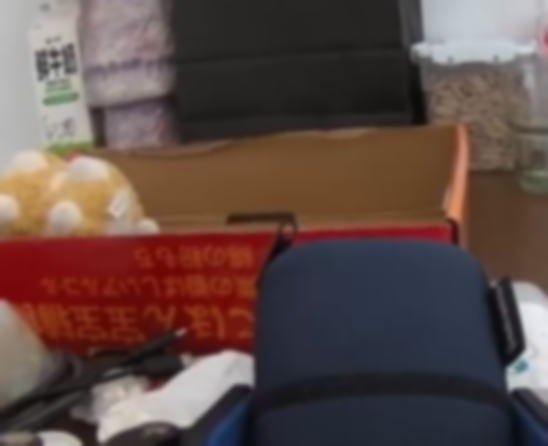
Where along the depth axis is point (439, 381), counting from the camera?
4.7 in

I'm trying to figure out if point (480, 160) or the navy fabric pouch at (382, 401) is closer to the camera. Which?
The navy fabric pouch at (382, 401)

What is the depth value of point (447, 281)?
5.7 in

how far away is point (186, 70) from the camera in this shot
26.3 in

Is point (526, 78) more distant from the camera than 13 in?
Yes

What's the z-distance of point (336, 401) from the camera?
4.6 in

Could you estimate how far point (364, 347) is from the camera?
5.1 in

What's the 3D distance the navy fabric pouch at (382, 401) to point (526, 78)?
19.6 in

